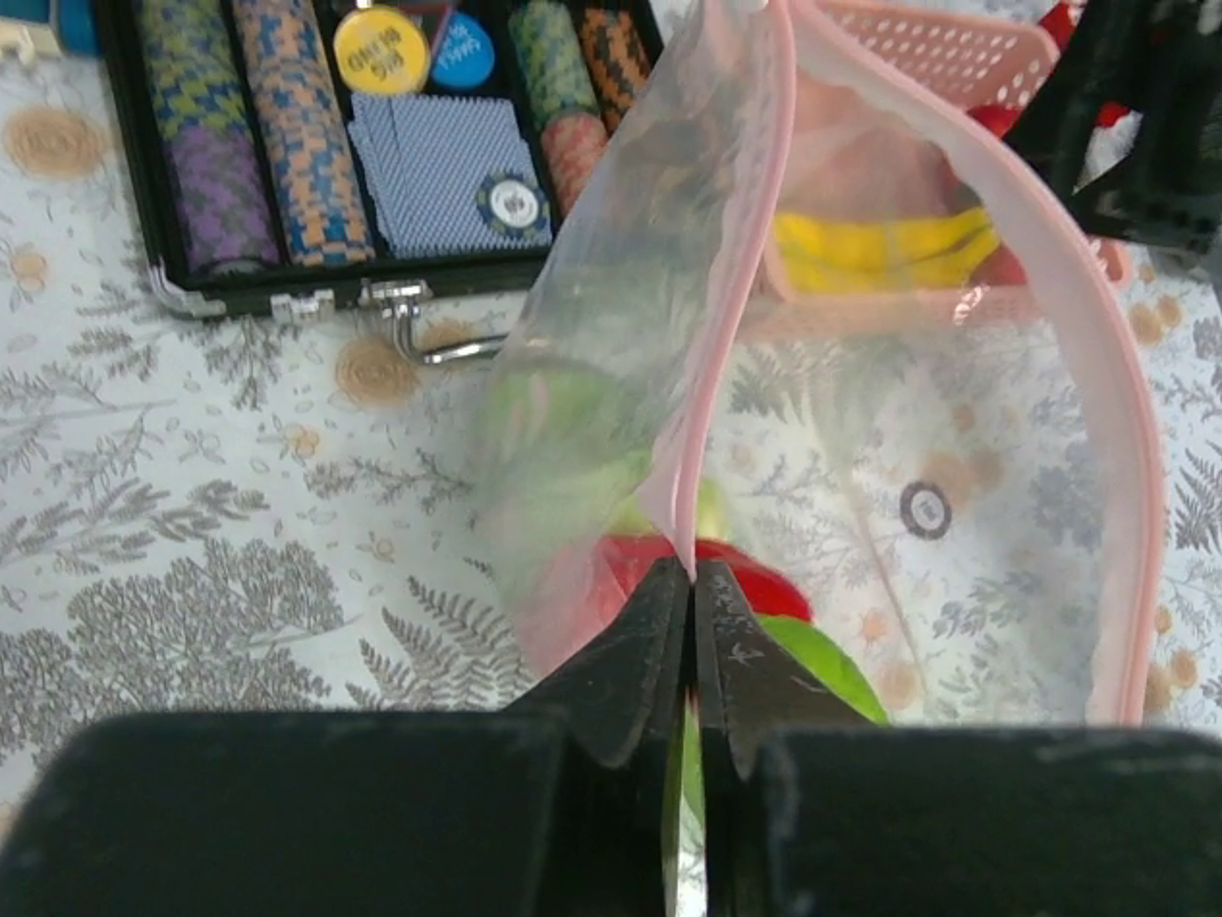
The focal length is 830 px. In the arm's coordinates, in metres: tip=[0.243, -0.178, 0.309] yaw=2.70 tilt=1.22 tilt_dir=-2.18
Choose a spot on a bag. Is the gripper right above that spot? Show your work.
Bag: pixel (815, 381)
Where the gripper would land: (449, 676)
Gap right in the image ~ 0.214 m
Gap up in the image ~ 0.195 m
Image right, in the arm's axes = (cos(yaw), sin(yaw)) = (cos(2.70), sin(2.70)) = (-0.904, 0.427)
Image up, in the arm's axes = (-sin(yaw), cos(yaw)) = (-0.427, -0.904)
Move = gap right * image right + gap up * image up = 0.214 * (-0.904, 0.427) + 0.195 * (-0.427, -0.904) = (-0.277, -0.085) m
Goal = tip + move = (0.243, -0.178) + (-0.277, -0.085) = (-0.034, -0.263) m
Length of the move = sqrt((-0.277)**2 + (-0.085)**2) = 0.290 m
Lined up (within 0.02 m)? 0.290 >= 0.02, so no
